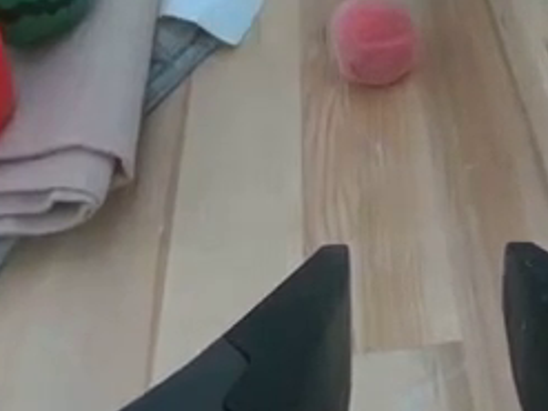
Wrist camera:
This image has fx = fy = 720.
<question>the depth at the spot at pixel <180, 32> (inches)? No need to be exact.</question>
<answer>11 inches</answer>
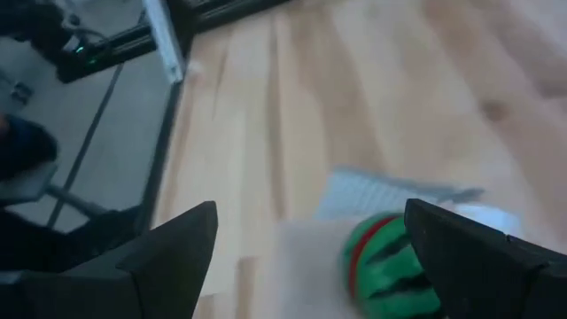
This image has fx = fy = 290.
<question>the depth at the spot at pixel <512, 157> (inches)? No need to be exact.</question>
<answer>8 inches</answer>
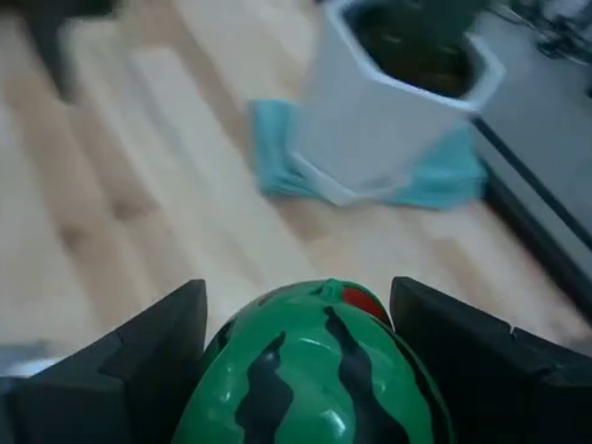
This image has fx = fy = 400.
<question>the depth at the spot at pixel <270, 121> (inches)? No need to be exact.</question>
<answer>15 inches</answer>
